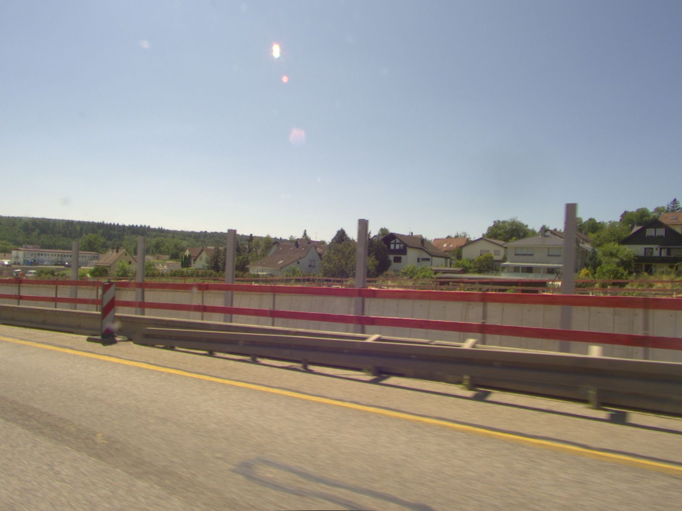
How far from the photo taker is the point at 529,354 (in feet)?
93.6

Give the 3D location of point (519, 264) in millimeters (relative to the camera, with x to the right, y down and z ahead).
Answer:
(28382, 1417, 67939)

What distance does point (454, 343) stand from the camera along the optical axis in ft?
102

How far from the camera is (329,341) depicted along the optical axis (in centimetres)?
3649

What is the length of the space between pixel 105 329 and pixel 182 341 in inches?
82.6

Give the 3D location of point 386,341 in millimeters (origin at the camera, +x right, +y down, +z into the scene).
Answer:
(3636, 6654, 33827)

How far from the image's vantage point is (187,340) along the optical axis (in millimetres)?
7417

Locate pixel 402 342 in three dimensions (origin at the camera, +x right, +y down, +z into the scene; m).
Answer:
(4.80, 6.62, 33.09)

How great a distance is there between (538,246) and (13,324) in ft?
235

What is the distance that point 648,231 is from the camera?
6813cm

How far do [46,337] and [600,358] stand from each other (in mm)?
28989

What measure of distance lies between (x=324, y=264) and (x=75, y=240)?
172 feet

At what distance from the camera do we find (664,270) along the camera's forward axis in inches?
2403

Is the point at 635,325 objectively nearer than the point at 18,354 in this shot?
No

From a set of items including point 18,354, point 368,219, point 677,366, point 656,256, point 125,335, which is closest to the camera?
point 18,354

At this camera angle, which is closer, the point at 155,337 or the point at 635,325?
the point at 155,337

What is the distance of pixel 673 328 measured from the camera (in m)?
25.2

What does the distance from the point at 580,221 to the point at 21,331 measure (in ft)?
41.8

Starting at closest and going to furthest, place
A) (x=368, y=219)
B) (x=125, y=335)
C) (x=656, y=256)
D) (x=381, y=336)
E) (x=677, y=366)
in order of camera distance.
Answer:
(x=125, y=335), (x=368, y=219), (x=677, y=366), (x=381, y=336), (x=656, y=256)

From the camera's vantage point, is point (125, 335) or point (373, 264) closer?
point (125, 335)

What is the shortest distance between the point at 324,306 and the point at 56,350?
3071cm

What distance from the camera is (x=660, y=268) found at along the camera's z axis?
6690 centimetres

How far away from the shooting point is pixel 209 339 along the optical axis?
23.7 feet
